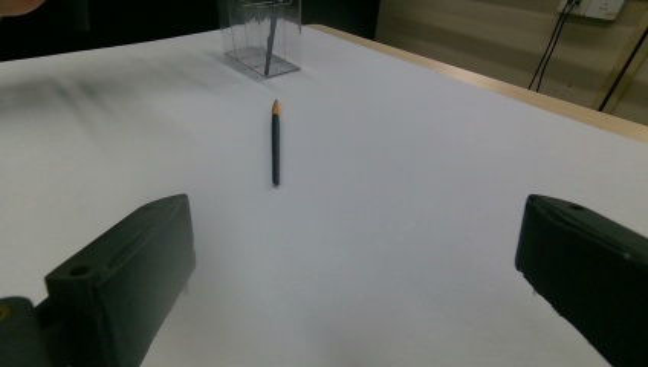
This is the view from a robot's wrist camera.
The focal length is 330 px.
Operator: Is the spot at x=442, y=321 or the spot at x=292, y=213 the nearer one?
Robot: The spot at x=442, y=321.
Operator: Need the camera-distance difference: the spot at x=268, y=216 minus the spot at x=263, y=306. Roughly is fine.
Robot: ~54 millimetres.
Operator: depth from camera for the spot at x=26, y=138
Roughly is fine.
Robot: ~308 millimetres.
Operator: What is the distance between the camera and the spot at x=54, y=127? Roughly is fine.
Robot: ~326 millimetres.
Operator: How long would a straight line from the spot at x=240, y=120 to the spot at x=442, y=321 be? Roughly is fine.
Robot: ~264 millimetres.
